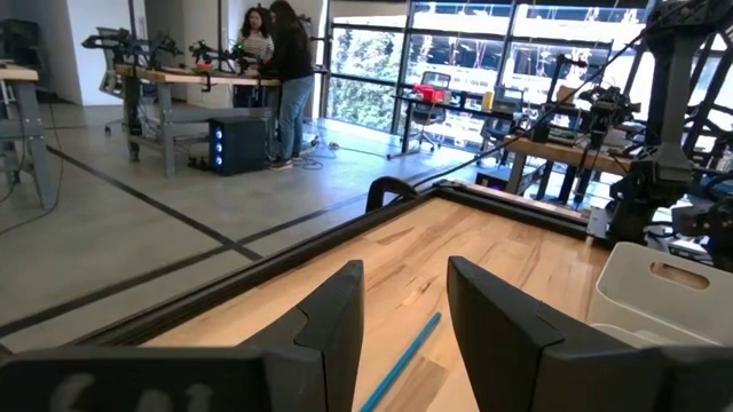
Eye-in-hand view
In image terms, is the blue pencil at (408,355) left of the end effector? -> No
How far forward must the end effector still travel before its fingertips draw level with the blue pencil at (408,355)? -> Approximately 18.3 cm
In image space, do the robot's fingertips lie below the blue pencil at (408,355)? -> No
